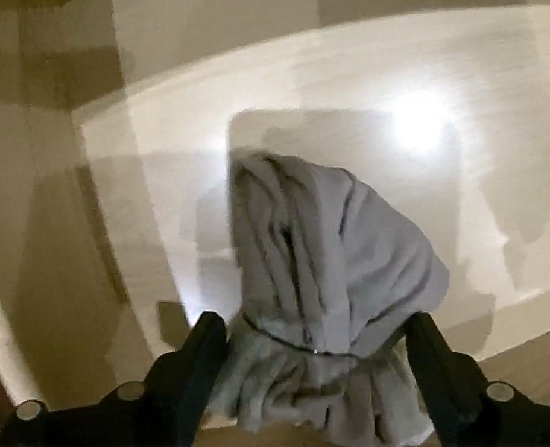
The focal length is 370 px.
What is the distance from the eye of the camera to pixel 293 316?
0.10 metres

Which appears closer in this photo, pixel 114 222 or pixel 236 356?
pixel 236 356

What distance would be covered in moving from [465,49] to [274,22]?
2.84 inches

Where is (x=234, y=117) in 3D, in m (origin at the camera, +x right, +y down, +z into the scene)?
(-0.015, -0.037, 0.127)

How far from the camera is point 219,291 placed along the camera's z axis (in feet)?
0.45

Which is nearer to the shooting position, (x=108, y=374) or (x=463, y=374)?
(x=463, y=374)

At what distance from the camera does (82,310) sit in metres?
0.12

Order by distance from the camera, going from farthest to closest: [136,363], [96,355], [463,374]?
[136,363] → [96,355] → [463,374]

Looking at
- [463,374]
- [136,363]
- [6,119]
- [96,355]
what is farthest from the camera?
[136,363]

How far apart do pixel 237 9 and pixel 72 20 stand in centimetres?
7.3

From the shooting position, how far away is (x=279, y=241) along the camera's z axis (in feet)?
0.35

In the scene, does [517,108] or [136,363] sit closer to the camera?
[517,108]

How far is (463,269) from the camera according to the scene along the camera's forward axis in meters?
0.13

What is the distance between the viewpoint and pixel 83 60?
0.413ft

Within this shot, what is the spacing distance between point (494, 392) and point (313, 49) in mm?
119

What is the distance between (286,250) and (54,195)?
0.09 m

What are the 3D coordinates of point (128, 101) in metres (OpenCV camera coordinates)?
(-0.056, -0.045, 0.128)

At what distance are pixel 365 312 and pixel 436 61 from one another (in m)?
0.09

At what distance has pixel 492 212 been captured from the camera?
125mm

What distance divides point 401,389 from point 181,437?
0.216 feet

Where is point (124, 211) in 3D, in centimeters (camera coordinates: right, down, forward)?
(-5.8, -0.4, 13.5)

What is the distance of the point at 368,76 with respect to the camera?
120mm

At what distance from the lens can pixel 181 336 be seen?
14.3 centimetres
